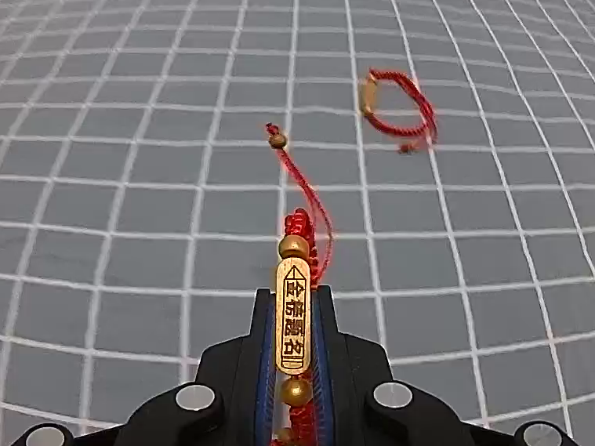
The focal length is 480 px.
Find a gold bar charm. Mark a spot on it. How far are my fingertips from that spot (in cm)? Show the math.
Where the fingertips would meet: at (290, 317), depth ≈ 13.1 cm
Gold bar charm: at (292, 343), depth ≈ 11.1 cm
Forward = object depth − fingertip depth = 11.1 − 13.1 = -2.0 cm
Right of the fingertips ≈ 0.0 cm
Down from the fingertips ≈ 0.1 cm
Distance = √(forward² + right² + down²) = √((-2.0)² + 0.0² + 0.1²) = 2.0 cm
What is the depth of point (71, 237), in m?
0.259
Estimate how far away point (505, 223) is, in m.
0.282
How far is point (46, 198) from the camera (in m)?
0.276
